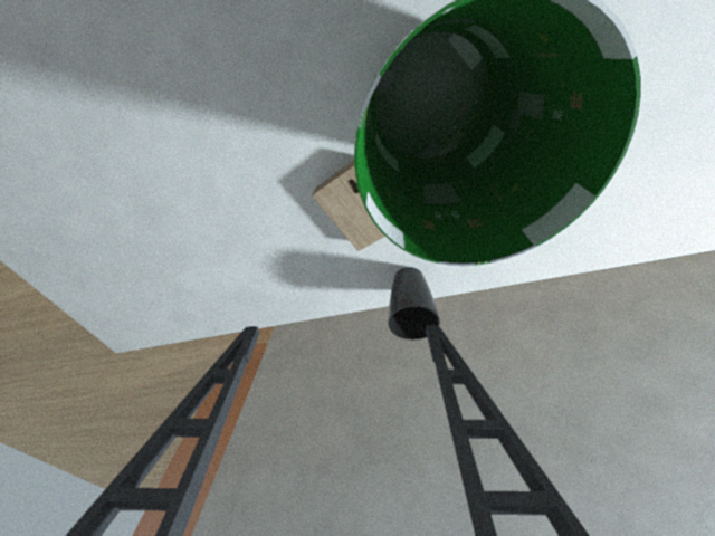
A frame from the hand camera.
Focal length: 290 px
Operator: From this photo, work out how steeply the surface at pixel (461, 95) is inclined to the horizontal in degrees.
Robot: 0
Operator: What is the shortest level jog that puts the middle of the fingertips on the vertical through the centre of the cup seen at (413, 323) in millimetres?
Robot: 131
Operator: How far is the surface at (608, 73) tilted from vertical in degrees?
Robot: 0
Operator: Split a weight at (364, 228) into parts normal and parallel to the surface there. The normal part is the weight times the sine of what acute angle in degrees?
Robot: 90
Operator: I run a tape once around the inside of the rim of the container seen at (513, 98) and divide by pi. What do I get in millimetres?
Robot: 95
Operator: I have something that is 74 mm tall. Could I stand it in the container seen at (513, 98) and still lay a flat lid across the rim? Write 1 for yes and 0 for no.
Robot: 1
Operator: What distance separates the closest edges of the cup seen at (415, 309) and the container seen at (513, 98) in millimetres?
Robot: 113
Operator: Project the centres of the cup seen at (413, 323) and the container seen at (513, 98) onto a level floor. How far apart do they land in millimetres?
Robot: 187
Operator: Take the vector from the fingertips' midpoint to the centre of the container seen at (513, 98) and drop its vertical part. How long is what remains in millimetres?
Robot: 86
